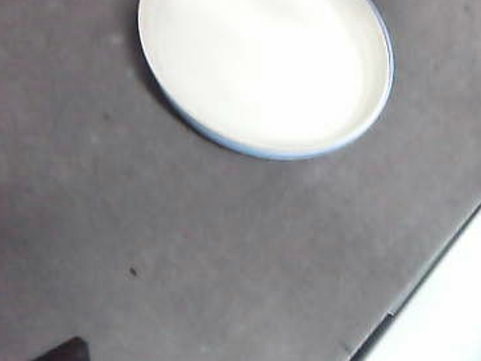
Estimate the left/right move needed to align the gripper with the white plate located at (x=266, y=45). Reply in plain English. Should be 3.9 centimetres left.
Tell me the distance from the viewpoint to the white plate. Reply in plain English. Estimated at 49.5 centimetres.
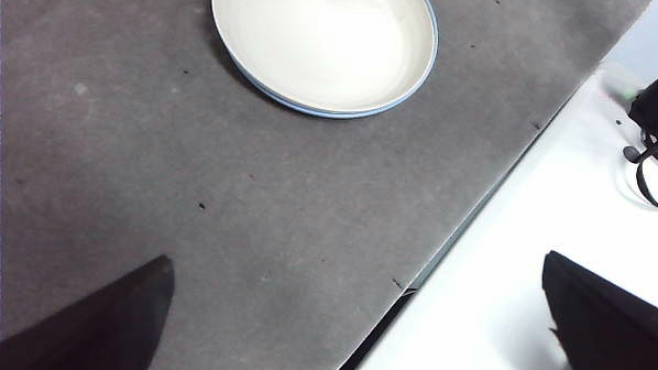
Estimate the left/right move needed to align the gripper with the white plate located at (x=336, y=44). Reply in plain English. Should be 2.4 centimetres left.
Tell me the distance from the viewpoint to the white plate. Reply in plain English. Estimated at 46.9 centimetres.
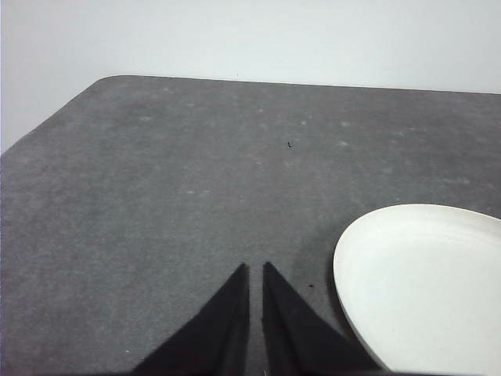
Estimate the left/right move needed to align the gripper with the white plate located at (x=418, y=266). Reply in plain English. Should be 13.4 centimetres right.
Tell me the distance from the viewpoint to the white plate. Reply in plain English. Estimated at 29.8 centimetres.
